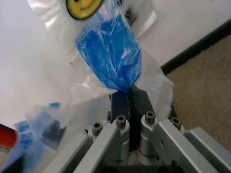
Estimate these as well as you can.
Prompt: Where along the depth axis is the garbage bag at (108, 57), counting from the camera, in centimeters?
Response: About 12 cm

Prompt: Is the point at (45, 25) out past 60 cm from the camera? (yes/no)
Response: No

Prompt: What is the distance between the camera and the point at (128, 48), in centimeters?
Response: About 12 cm

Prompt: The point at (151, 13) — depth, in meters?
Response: About 0.39 m

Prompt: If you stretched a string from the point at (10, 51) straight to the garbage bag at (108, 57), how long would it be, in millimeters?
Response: About 517 mm

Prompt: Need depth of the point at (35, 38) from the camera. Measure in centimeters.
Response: About 42 cm

